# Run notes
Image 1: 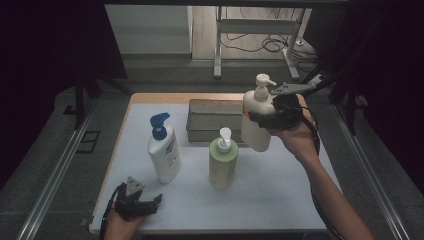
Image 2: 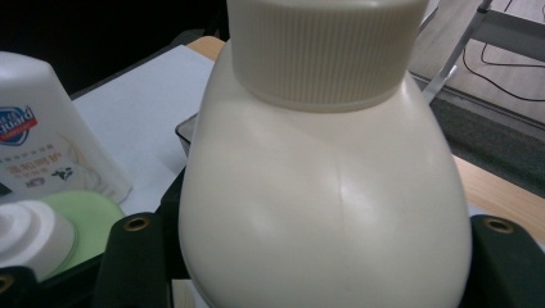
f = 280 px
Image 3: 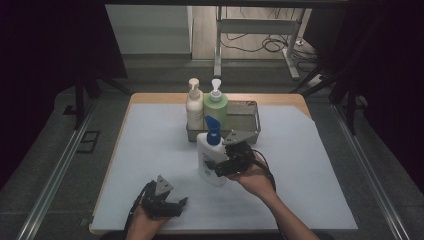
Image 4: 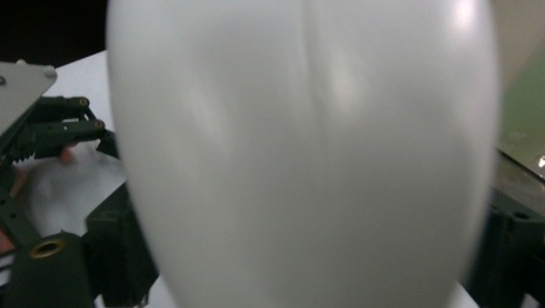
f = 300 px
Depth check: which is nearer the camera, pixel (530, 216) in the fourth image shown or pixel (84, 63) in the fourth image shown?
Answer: pixel (530, 216) in the fourth image shown
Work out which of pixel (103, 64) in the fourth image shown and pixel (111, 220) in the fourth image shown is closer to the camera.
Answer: pixel (111, 220) in the fourth image shown
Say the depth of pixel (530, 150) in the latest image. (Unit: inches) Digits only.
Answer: 6
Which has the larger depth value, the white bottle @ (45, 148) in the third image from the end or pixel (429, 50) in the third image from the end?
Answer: pixel (429, 50) in the third image from the end
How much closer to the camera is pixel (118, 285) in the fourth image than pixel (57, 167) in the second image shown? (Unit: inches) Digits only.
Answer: 8
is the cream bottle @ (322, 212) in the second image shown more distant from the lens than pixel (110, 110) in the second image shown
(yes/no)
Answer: No.
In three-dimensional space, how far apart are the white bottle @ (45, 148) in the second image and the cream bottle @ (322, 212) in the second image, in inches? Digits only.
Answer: 12
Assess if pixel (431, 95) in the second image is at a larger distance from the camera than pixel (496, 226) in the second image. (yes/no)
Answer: Yes.
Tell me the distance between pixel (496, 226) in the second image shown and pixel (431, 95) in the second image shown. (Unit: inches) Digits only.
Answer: 62
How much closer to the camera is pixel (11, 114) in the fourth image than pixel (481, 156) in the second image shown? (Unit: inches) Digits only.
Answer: 42
